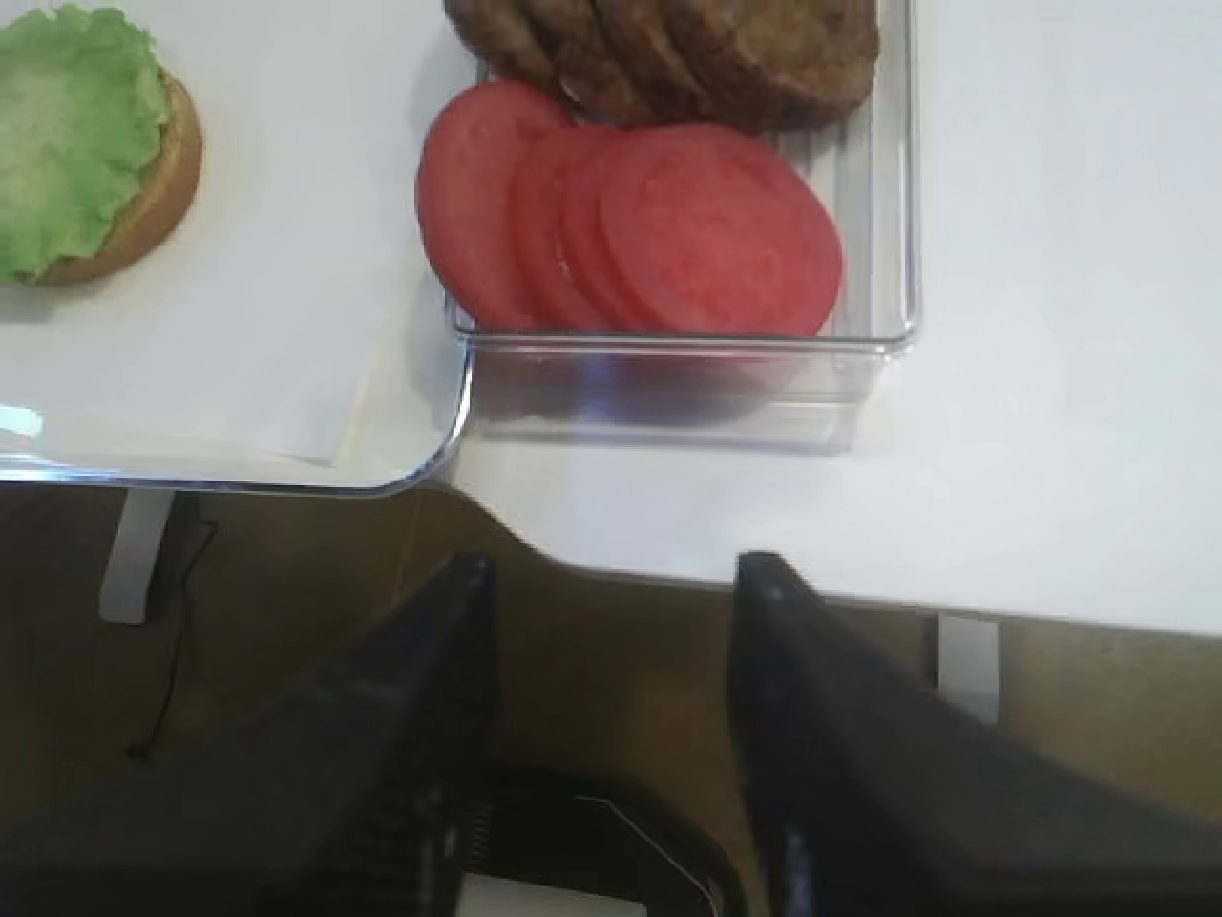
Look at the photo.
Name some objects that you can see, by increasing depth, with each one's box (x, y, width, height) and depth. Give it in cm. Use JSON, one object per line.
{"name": "red tomato slice", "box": [561, 134, 90, 197], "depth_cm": 26.9}
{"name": "red tomato slice", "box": [416, 82, 157, 249], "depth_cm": 27.2}
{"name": "red tomato slice", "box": [510, 126, 111, 205], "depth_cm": 27.9}
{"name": "brown burger patty", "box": [445, 0, 114, 94], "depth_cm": 28.1}
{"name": "brown burger patty", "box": [594, 0, 124, 120], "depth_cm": 28.2}
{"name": "red tomato slice", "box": [600, 124, 244, 212], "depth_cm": 28.3}
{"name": "brown burger patty", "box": [517, 0, 147, 124], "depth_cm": 28.4}
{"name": "brown burger patty", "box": [663, 0, 217, 130], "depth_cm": 28.8}
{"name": "clear plastic container", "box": [447, 0, 473, 451], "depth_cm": 30.0}
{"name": "white tray", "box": [0, 0, 475, 491], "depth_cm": 32.9}
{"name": "bread bun", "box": [32, 73, 172, 212], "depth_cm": 34.1}
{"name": "green lettuce leaf", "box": [0, 6, 172, 277], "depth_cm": 34.3}

